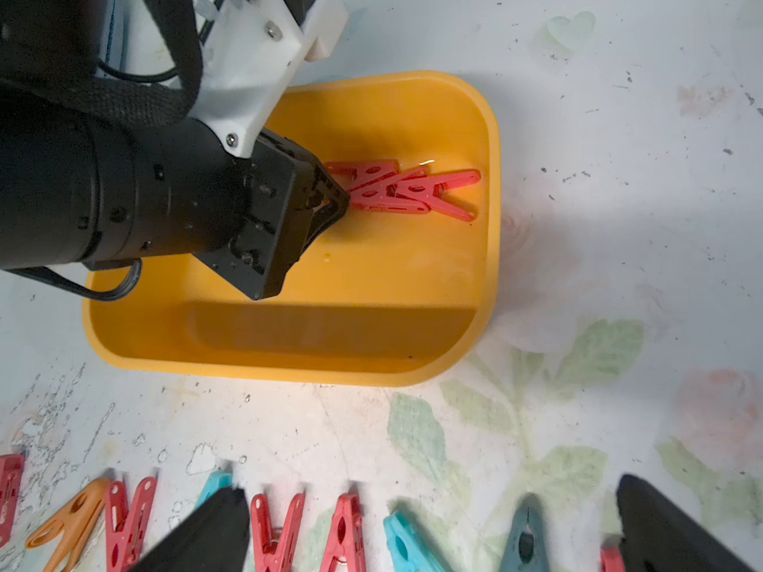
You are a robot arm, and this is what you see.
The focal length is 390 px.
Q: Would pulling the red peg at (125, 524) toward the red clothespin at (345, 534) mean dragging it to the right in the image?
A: yes
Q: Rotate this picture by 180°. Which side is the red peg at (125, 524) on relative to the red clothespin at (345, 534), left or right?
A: right
